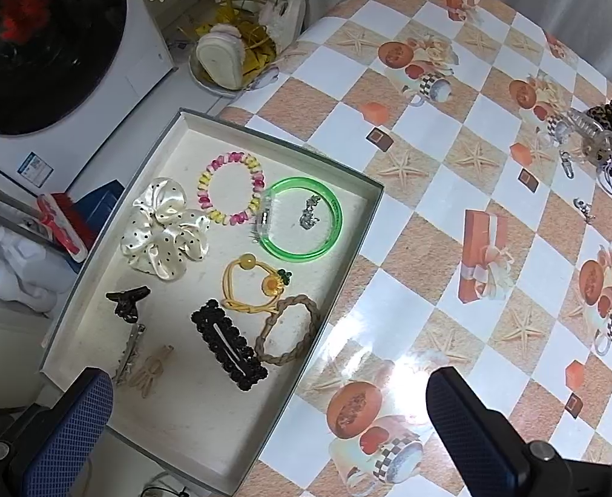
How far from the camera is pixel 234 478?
10.62 inches

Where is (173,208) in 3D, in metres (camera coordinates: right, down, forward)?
(-0.117, -0.037, 0.315)

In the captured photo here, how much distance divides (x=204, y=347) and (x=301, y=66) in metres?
0.321

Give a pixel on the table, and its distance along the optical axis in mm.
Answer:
(490, 156), 370 mm

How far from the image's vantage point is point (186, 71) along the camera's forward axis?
3.585 ft

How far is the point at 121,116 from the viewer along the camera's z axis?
0.983 m

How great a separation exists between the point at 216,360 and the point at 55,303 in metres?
0.847

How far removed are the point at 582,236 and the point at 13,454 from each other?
48.9cm

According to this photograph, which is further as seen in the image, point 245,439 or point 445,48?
point 445,48

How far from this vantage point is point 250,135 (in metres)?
0.333

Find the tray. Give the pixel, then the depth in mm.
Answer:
(372,198), 341 mm

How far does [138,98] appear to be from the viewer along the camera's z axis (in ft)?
3.303

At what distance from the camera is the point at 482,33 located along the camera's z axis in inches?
16.99

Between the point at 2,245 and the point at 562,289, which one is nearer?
the point at 562,289

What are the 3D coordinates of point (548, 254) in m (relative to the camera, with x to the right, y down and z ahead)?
(0.262, 0.004, 0.338)

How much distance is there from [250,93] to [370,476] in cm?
40.5

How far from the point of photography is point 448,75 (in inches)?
15.80

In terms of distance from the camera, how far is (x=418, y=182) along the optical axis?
0.358 metres
